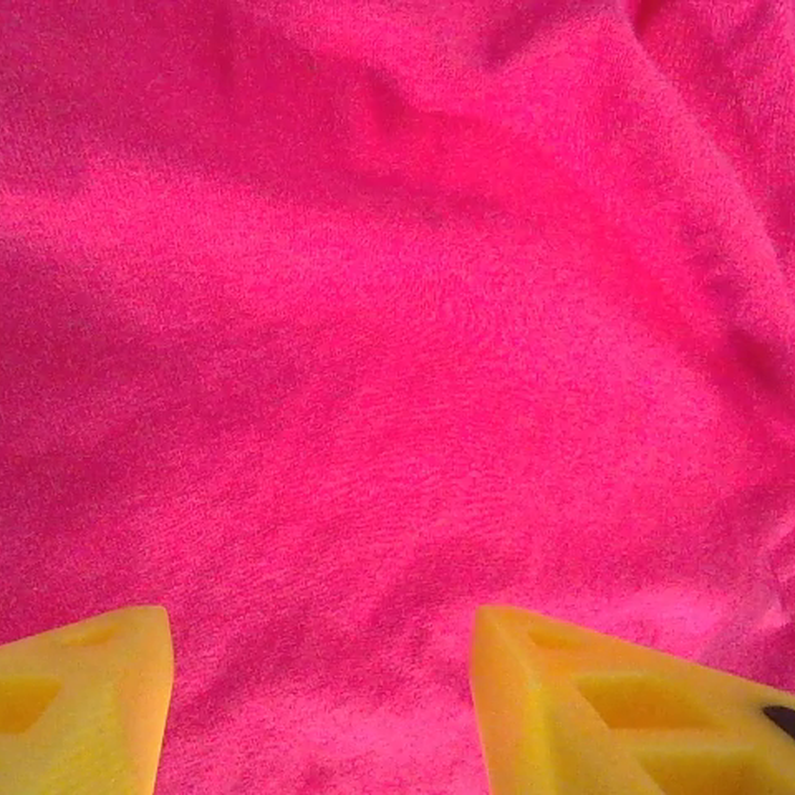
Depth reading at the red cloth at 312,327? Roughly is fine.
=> 0.13 meters
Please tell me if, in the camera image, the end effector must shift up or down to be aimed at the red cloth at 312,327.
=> up
